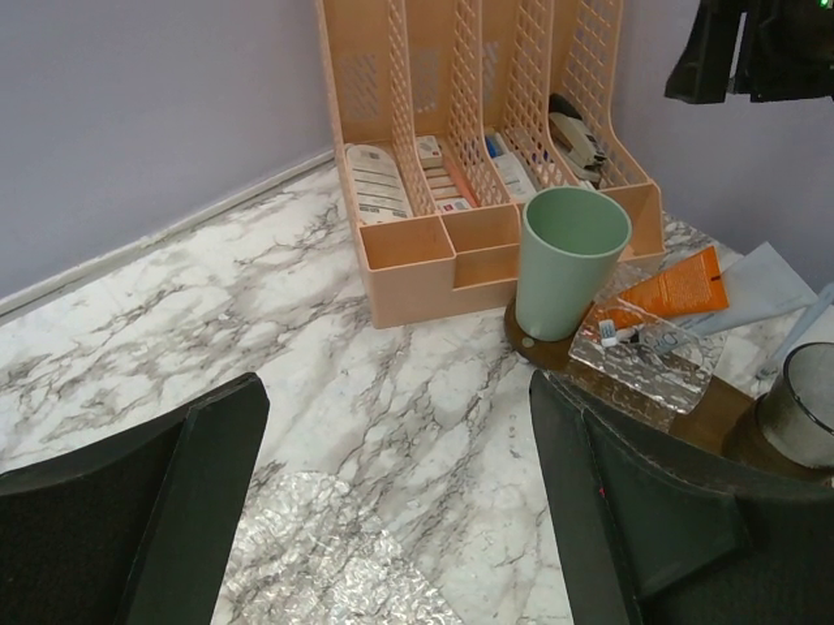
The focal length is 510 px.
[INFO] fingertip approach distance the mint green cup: 0.273 meters
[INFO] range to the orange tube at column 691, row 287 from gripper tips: 0.308 meters
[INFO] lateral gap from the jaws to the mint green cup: Right 0.147 meters
